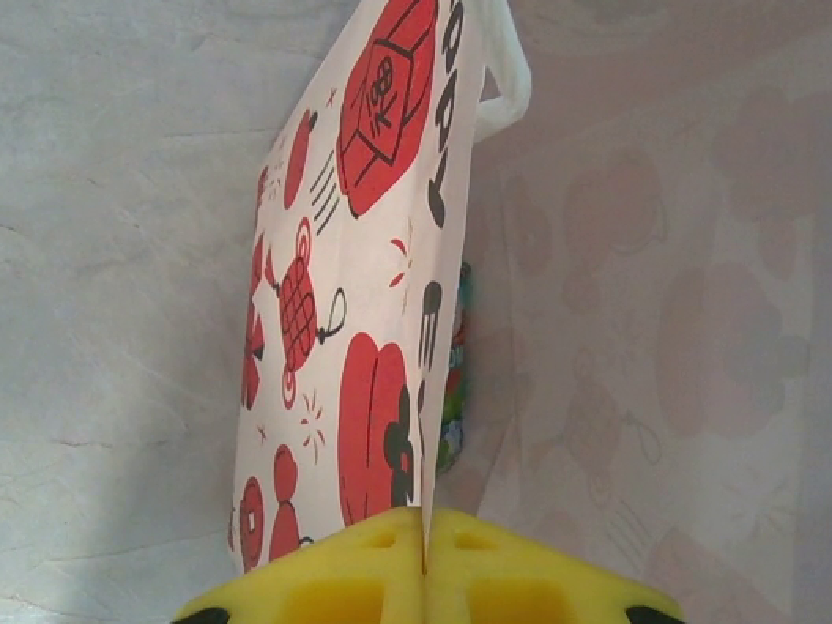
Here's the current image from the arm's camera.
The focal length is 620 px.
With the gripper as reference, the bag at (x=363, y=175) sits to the left.
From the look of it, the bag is 130 mm from the camera.
